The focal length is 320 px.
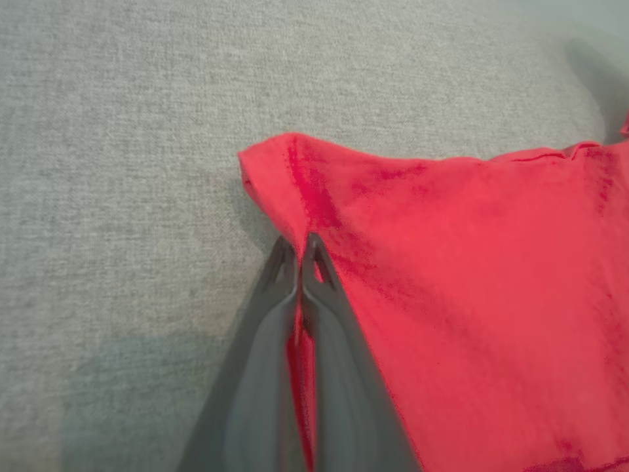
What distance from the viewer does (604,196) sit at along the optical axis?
16.6 centimetres

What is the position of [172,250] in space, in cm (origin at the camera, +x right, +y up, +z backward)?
(-4.2, -0.4, -9.2)

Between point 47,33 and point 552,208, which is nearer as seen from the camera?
point 47,33

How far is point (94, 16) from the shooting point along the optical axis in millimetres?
107

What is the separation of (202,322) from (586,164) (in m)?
0.201

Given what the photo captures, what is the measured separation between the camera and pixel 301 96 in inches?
5.01

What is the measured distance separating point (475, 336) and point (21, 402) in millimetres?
135

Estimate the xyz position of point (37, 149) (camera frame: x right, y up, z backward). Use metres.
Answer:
(-0.083, 0.026, -0.087)

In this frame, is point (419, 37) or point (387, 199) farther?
point (419, 37)

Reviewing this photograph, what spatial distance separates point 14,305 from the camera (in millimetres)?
74

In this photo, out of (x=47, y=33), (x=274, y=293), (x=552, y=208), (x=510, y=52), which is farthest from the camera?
(x=510, y=52)

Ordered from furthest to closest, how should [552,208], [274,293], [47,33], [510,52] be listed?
[510,52], [552,208], [47,33], [274,293]

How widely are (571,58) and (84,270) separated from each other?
1.012 feet

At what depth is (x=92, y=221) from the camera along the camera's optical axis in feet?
0.285

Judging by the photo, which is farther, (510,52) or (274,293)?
(510,52)

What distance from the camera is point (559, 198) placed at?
15.6cm

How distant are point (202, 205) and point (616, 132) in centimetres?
25.4

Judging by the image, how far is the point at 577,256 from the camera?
147 mm

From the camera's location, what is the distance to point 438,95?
0.512 feet

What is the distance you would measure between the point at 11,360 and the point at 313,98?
0.128 meters

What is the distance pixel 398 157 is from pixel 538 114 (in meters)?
0.105

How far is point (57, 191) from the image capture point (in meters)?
0.086

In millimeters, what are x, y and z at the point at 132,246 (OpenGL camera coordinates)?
(-53, -3, -89)
